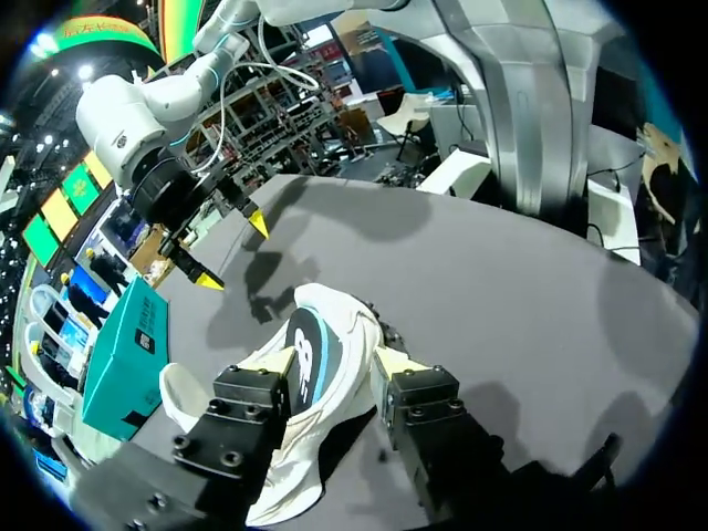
camera range to the point at 305,149: 2334 mm.
camera range to the point at 445,219: 324 mm.
camera range to the point at 335,451: 176 mm.
camera range to the point at 399,434: 66 mm.
camera range to the point at 284,259: 434 mm.
camera range to the point at 469,85: 410 mm.
true distance the point at 406,236 to the point at 284,259: 229 mm.
camera depth of the point at 406,236: 337 mm.
